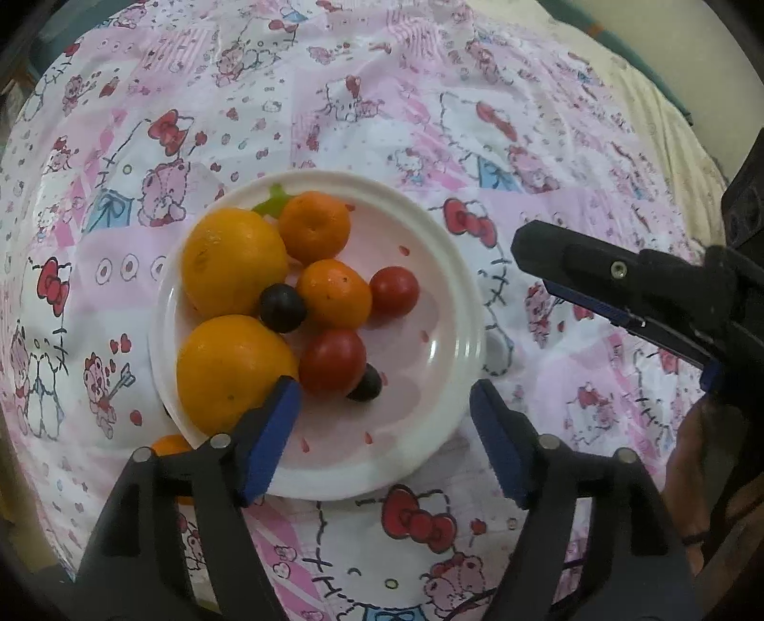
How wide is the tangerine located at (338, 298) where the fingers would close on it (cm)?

4.2 cm, roughly.

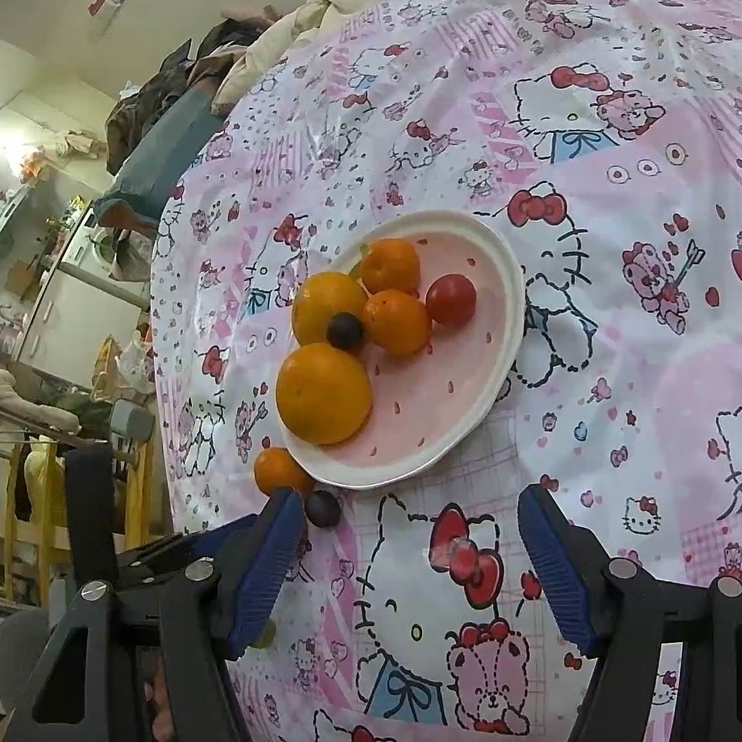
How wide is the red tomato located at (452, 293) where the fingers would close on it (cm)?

3.0 cm, roughly.

